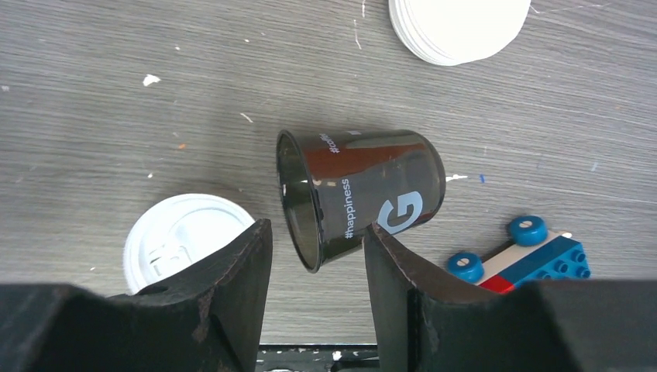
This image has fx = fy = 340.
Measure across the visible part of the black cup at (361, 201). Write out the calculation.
Physical span ≈ 10.8 cm
Opposite edges: (282, 201), (442, 201)
Span in the image = 442 − 282 = 160 px
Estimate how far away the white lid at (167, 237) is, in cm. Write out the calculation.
Physical span ≈ 8.5 cm
Opposite edges: (123, 262), (232, 202)
Span in the image = √((232 − 123)² + (262 − 202)²) = 124 px
Distance from the camera = focal length × physical span / span in the image = 340 × 8.5 / 124 = 23.3 cm
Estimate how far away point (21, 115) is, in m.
0.21
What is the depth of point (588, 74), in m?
0.28
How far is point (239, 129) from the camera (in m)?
0.23
